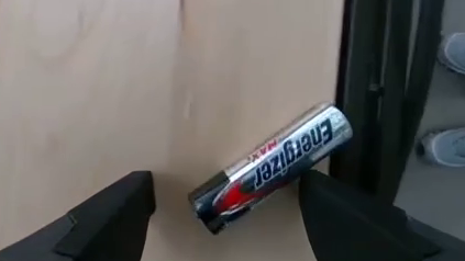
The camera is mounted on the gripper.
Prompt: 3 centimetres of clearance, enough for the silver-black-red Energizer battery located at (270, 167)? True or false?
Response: true

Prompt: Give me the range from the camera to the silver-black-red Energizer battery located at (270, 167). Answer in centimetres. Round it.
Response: About 10 centimetres.

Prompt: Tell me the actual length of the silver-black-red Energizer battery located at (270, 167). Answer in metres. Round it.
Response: Looks like 0.05 metres.

